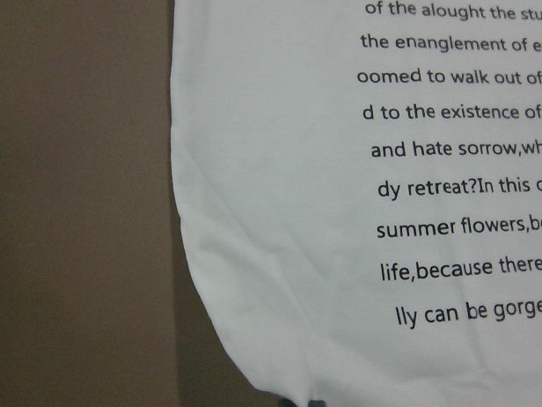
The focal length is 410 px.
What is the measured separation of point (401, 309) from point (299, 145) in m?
0.10

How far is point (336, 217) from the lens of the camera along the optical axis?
21.9 centimetres

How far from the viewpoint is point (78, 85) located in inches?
8.57

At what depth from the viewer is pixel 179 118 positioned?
0.719 feet

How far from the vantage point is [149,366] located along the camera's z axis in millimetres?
194

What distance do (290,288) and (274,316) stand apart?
1.7 cm

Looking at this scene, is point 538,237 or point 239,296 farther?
point 538,237

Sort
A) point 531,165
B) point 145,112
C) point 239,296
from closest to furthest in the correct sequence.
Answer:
point 239,296 → point 145,112 → point 531,165

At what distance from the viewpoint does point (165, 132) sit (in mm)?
219

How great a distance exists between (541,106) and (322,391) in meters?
0.21

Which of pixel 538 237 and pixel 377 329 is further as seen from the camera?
pixel 538 237

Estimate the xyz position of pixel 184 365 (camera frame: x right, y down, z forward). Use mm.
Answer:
(-41, 77, 196)

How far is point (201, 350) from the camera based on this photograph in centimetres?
19.8

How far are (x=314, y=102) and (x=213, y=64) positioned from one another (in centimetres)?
6.0

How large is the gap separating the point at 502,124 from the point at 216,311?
198mm

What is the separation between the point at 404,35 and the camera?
0.25 m

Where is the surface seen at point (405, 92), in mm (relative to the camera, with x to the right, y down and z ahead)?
(79, -65, 240)

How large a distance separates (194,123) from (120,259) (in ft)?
0.26

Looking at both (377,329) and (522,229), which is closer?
(377,329)

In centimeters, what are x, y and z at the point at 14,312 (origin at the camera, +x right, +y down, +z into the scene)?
(-12.0, 5.1, 19.1)

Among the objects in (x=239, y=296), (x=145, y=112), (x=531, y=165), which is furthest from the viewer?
(x=531, y=165)

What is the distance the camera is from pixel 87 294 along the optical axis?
19.7 centimetres

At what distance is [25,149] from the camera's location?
207 millimetres
